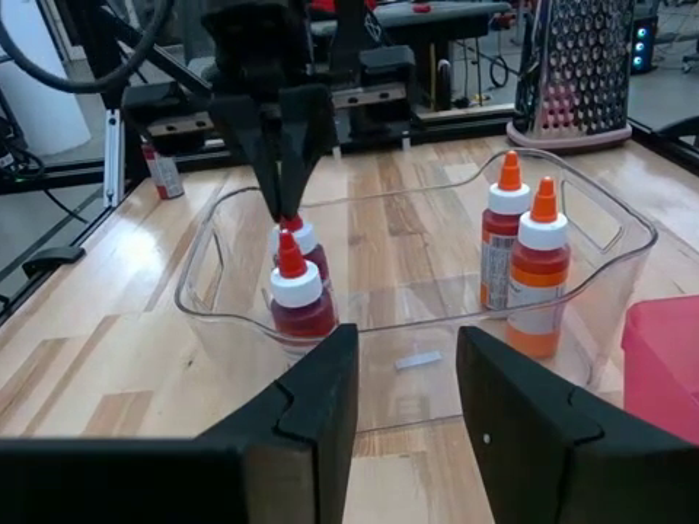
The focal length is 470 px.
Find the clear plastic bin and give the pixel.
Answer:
[597,219]

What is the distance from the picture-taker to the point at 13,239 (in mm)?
2768

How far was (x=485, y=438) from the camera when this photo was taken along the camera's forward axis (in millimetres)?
84

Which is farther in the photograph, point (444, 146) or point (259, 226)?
point (444, 146)

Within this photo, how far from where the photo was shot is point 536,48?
596mm

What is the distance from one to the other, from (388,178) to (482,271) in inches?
12.66

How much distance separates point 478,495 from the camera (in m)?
0.241

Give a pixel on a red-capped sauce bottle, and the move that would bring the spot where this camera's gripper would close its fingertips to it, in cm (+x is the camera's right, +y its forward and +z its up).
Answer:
(300, 299), offset (-4.0, 14.5, -0.1)

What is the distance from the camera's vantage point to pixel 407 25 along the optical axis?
1084 mm

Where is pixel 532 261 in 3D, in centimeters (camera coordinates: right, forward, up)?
(10.9, 27.7, 0.0)

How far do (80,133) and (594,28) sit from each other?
446.7cm

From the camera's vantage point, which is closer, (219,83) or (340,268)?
(219,83)

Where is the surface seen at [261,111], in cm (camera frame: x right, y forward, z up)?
(-5.6, 30.1, 9.5)

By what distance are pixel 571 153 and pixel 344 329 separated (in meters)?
0.626

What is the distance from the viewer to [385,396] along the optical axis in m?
0.306

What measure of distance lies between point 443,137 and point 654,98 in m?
3.943

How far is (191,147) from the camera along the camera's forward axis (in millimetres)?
340

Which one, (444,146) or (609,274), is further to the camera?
(444,146)

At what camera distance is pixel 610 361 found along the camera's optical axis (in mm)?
307
